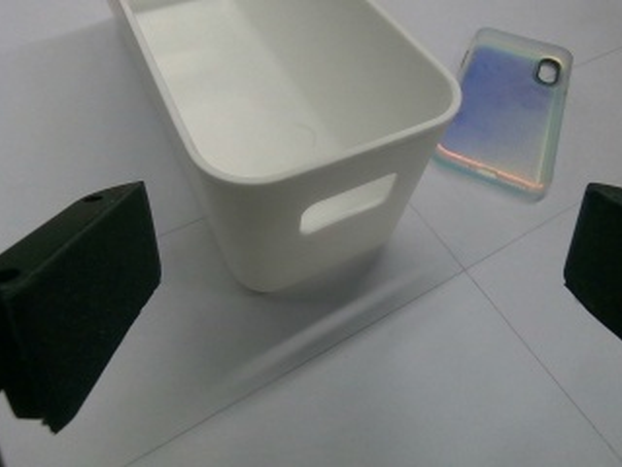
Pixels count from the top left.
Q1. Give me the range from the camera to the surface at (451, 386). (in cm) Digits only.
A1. 18.4

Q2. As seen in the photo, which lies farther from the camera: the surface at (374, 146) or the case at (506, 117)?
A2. case at (506, 117)

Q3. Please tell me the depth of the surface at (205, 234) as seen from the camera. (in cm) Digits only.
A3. 22.3

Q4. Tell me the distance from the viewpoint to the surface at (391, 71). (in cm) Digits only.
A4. 18.1

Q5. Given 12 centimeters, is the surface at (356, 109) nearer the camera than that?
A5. No.

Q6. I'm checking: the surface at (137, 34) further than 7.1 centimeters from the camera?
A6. Yes.

